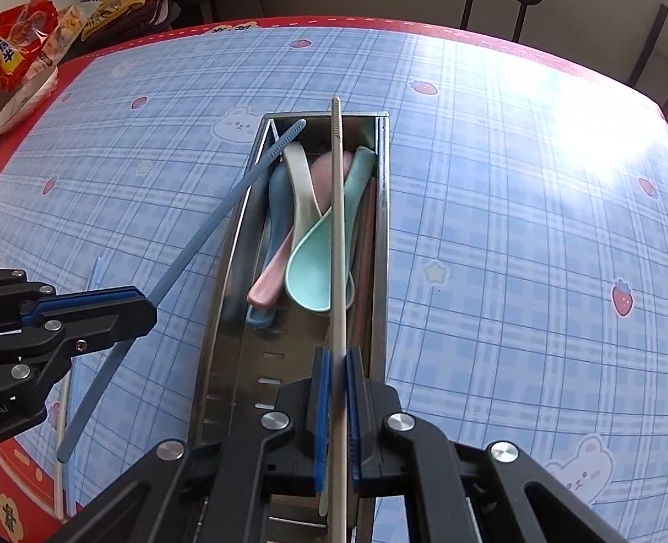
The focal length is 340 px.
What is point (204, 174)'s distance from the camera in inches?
10.93

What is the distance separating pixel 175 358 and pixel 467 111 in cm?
33.2

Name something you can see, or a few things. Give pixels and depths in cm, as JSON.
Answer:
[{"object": "steel tray", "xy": [382, 255], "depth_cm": 18.3}, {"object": "beige chopstick", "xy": [336, 233], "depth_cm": 14.7}]

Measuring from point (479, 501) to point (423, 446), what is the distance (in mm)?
21

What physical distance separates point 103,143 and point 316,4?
3.336 ft

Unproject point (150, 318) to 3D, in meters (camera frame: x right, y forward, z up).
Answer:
(-0.080, 0.131, -0.021)

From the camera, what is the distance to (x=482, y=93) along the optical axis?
0.983ft

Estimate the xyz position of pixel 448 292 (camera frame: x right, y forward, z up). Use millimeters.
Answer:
(75, 213, -14)

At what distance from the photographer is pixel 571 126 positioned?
10.81 inches

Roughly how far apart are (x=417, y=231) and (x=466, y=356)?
9.3 cm

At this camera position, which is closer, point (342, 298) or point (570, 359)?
point (342, 298)

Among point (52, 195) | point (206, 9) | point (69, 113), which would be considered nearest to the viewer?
point (52, 195)

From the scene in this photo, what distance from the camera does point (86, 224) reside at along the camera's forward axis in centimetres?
27.1

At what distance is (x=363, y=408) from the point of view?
88 millimetres

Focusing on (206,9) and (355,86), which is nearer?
(355,86)

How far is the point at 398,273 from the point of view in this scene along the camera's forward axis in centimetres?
22.2

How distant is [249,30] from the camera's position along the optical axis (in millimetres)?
406

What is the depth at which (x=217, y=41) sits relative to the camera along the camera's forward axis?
1.315ft
